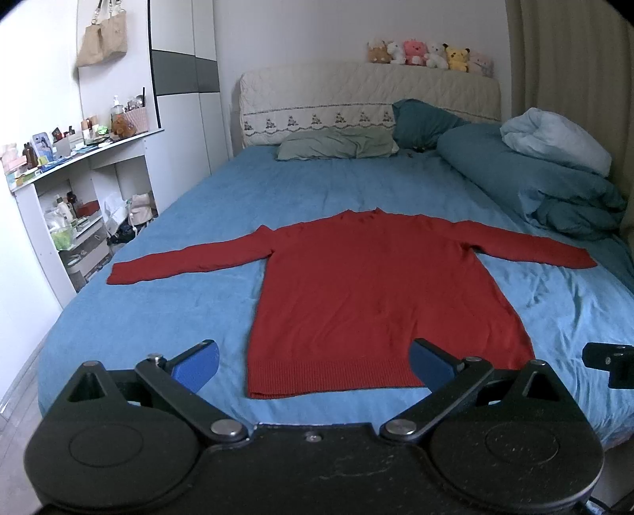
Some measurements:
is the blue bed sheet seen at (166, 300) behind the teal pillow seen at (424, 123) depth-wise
nope
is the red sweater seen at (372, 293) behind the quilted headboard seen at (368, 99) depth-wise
nope
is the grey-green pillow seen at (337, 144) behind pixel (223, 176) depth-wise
yep
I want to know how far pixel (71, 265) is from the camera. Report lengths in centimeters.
96.5 centimeters
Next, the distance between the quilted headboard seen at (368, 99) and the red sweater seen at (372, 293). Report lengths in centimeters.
159.1 centimeters
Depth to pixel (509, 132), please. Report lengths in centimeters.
82.9 centimeters
